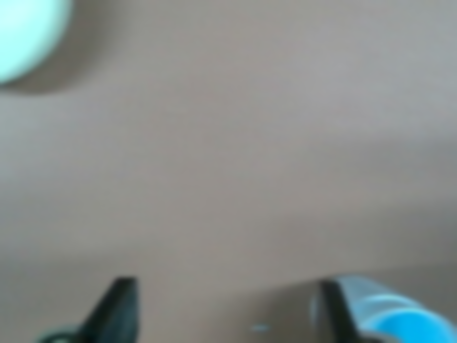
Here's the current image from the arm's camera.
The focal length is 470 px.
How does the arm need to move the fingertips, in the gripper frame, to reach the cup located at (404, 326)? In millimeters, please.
Right by 111 millimeters / down by 77 millimeters / forward by 146 millimeters
